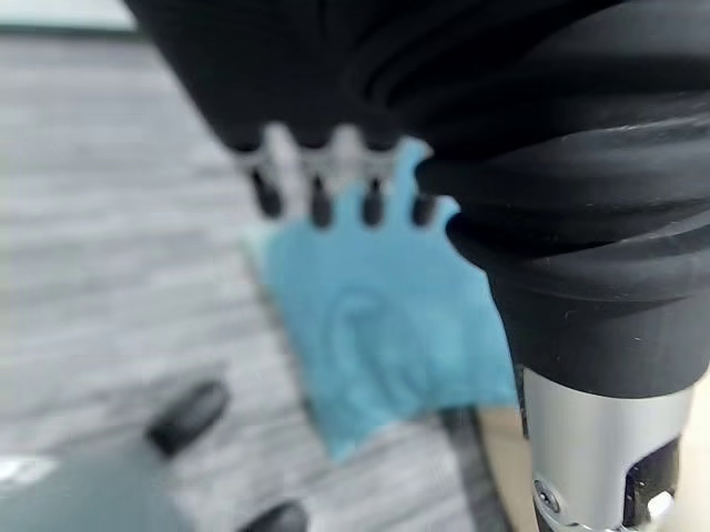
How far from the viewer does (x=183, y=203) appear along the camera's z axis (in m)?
0.652

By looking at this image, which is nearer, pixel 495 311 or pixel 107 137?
pixel 495 311

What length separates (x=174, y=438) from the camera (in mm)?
498

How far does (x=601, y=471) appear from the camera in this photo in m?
0.099

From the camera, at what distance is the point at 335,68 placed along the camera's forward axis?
0.245ft

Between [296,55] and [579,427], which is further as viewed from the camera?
[579,427]

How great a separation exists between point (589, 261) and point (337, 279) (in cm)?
41.6

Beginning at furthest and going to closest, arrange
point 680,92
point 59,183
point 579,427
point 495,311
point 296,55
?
1. point 59,183
2. point 495,311
3. point 579,427
4. point 296,55
5. point 680,92

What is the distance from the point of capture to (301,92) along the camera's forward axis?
0.085 m

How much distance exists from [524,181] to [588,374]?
56 millimetres

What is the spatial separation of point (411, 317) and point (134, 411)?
0.432 meters

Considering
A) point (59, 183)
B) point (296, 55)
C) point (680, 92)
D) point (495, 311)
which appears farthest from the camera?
point (59, 183)

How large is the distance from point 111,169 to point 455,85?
2.547ft

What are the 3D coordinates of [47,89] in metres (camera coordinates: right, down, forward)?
(-0.619, -0.387, 0.675)

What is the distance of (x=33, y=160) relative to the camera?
61.9cm

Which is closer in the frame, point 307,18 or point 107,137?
point 307,18

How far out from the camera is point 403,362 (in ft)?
1.403

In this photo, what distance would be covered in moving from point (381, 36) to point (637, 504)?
13.7 centimetres

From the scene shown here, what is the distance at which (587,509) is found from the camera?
0.355 ft

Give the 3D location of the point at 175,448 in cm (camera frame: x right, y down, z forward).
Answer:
(-26.6, 23.2, 49.7)

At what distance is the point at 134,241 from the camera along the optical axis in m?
0.605

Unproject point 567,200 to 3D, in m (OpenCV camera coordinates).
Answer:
(0.036, -0.015, 0.061)

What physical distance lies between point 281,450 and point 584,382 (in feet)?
1.829
